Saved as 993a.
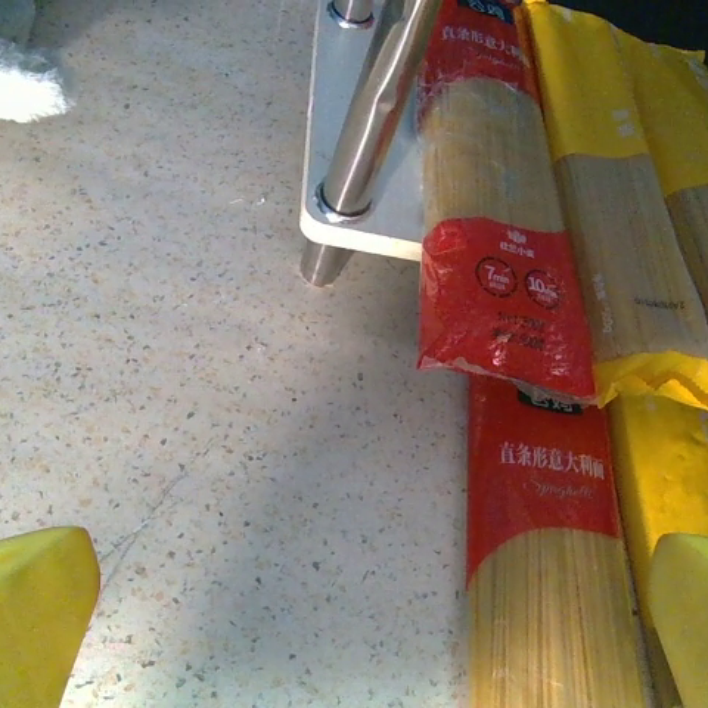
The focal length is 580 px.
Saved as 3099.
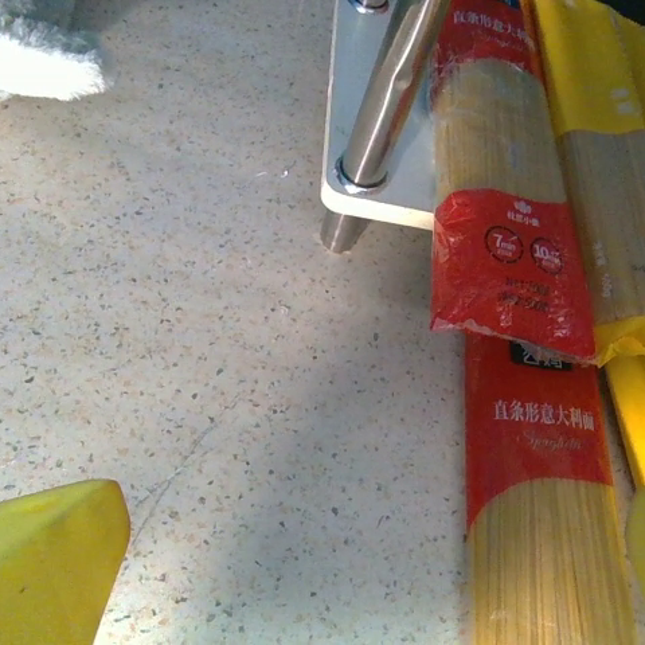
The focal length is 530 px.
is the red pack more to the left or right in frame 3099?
right

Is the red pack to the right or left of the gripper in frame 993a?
right

